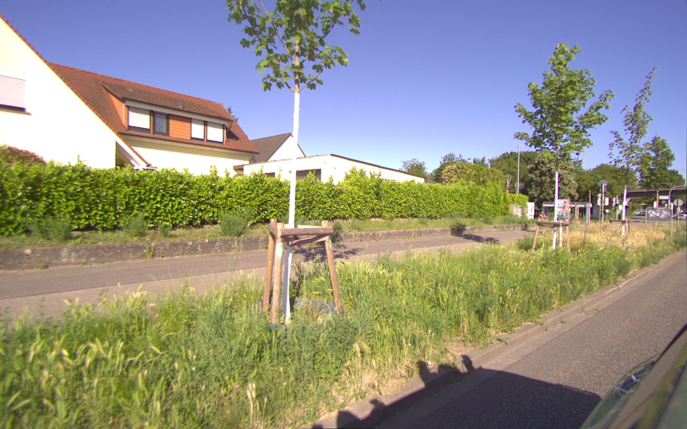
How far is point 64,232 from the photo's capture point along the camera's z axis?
6.79 m

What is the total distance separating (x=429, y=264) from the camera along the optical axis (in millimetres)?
6622

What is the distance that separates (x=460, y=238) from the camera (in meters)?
14.1

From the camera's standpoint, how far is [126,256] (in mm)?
7217

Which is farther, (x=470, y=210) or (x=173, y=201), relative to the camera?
(x=470, y=210)

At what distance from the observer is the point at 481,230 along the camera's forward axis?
1869cm

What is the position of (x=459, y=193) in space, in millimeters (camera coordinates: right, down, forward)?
(6956, -954, 20425)

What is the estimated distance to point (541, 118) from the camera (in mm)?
9864

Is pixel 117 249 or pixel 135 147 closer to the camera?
pixel 117 249

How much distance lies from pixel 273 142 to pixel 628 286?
40.6 meters

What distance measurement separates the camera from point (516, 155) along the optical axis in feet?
230

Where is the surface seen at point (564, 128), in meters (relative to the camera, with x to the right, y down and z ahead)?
(5.71, -2.00, 9.01)

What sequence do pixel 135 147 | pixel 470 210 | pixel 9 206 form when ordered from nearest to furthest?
pixel 9 206 → pixel 135 147 → pixel 470 210

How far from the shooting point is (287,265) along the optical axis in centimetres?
722

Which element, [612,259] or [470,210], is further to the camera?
[470,210]

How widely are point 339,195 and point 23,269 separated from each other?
30.0ft

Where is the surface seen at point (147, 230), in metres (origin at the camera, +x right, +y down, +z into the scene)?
(-4.27, 0.44, 7.95)

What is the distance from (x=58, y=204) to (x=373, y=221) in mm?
9578

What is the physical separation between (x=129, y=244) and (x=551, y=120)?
407 inches

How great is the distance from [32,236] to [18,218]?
0.47 meters

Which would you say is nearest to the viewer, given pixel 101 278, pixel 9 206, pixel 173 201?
pixel 101 278

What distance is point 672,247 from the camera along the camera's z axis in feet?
41.6

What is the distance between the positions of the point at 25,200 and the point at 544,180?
212 ft
